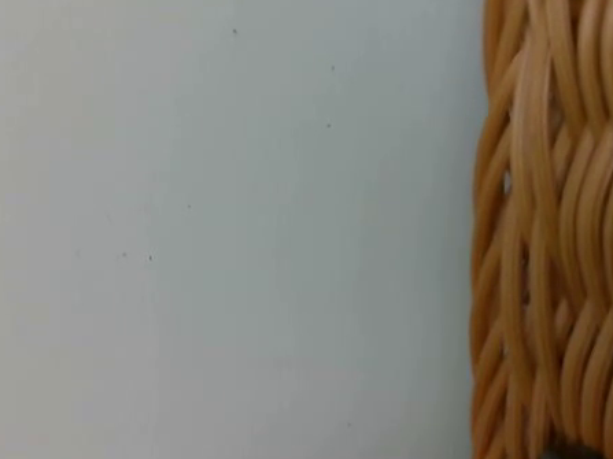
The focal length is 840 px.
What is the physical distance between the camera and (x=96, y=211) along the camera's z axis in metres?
0.213

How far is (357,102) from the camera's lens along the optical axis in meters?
0.245

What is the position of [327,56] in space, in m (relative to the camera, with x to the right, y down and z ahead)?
(0.006, -0.049, 0.240)

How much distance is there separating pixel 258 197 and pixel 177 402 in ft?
0.198

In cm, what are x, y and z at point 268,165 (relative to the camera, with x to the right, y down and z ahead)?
(-1.1, -1.8, 23.5)

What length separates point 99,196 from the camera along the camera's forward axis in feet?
0.699

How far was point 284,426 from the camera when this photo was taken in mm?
244

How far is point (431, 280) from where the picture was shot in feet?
0.859

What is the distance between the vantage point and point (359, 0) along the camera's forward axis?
0.241 metres

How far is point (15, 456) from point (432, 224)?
0.135m

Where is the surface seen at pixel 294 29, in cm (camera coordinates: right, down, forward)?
(-0.3, -5.5, 23.4)

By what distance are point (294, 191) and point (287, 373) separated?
0.053 m

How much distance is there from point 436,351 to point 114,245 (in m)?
0.108

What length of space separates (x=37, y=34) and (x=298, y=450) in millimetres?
134

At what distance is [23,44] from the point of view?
0.658ft

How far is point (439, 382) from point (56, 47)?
150mm

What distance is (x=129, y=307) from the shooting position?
0.220 metres

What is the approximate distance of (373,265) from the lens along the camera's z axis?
0.253 metres
